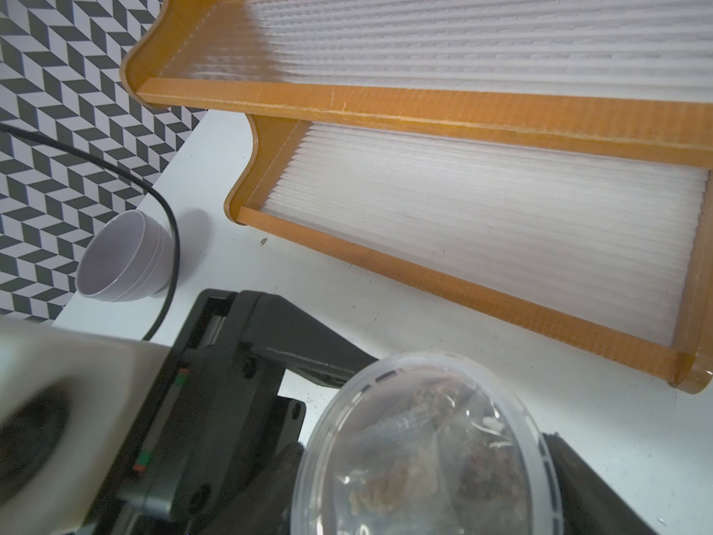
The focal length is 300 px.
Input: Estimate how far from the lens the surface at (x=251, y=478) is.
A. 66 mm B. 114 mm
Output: B
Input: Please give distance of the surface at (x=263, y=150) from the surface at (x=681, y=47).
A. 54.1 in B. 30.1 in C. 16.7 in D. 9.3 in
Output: C
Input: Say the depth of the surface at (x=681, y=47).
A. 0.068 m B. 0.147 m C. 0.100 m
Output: C
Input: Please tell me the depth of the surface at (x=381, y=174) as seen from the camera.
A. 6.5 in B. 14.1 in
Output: B
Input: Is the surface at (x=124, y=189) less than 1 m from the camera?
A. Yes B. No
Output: A
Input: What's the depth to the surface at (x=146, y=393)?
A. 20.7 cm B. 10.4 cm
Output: B
